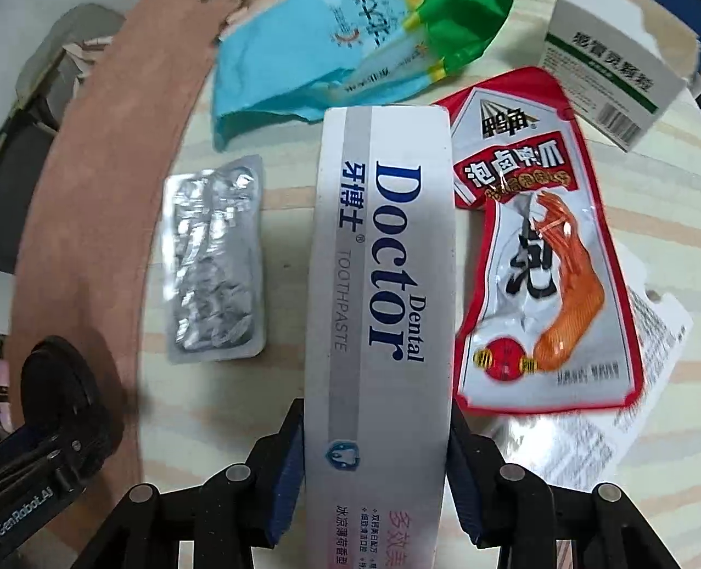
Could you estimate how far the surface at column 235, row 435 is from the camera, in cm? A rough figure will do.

Close to 14 centimetres.

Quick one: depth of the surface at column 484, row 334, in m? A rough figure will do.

That's 0.12 metres.

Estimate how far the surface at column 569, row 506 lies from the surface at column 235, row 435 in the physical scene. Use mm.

About 137 millimetres, straight-line.

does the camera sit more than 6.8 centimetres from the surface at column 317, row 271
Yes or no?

yes

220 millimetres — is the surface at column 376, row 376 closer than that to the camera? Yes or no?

yes

